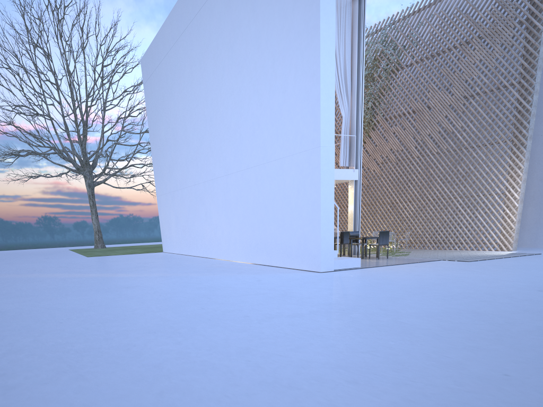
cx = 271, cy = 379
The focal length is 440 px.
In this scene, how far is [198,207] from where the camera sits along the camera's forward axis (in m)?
8.70

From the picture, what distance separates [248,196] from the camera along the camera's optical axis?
6.68 metres

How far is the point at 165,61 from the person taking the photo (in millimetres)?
8815

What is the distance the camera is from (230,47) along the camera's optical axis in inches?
248

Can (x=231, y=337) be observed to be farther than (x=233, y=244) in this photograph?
No

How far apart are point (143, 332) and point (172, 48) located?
8.33 metres

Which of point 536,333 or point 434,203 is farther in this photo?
point 434,203

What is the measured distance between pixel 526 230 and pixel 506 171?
1.38 meters

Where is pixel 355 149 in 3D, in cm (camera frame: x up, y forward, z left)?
(377, 716, -138)

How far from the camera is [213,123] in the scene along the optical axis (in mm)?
7293

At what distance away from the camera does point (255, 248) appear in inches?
268

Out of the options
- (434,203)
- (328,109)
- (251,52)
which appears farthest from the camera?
(434,203)

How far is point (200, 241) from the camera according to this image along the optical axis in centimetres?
897

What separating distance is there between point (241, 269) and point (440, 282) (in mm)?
2961

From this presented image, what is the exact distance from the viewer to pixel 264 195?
6224mm

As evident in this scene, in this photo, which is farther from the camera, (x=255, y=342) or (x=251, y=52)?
(x=251, y=52)

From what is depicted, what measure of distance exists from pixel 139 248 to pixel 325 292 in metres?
12.4

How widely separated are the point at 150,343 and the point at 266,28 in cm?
515

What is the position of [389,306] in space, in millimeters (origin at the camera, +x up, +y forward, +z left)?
(521, 3123, -845)

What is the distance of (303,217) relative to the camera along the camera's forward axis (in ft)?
17.9

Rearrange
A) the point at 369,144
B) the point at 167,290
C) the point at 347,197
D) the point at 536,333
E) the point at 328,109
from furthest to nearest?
the point at 347,197 > the point at 369,144 > the point at 328,109 > the point at 167,290 > the point at 536,333

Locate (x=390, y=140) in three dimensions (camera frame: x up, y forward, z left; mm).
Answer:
(4738, 8675, -2367)

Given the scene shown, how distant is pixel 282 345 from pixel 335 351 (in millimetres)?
290
